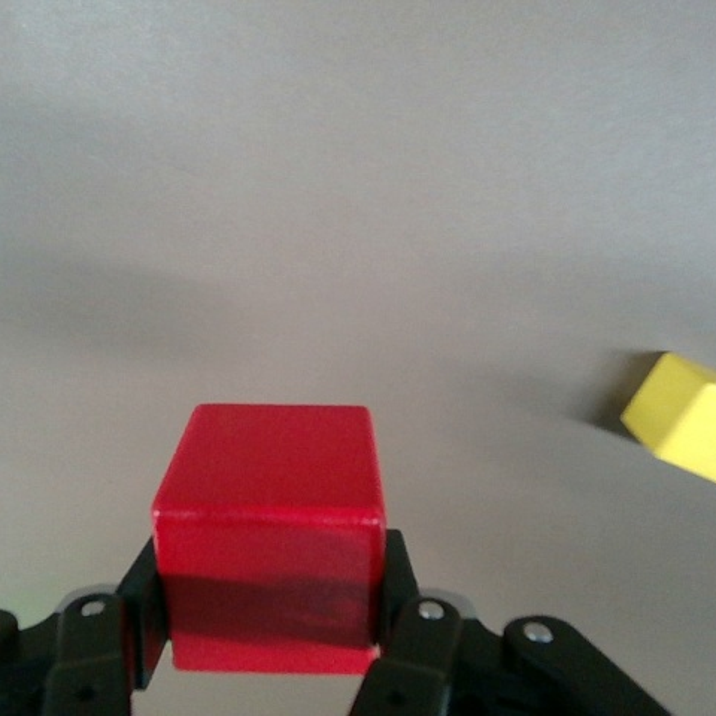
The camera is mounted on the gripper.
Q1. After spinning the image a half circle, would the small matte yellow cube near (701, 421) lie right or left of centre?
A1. left

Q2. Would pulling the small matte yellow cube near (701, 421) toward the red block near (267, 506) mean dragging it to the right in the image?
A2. no

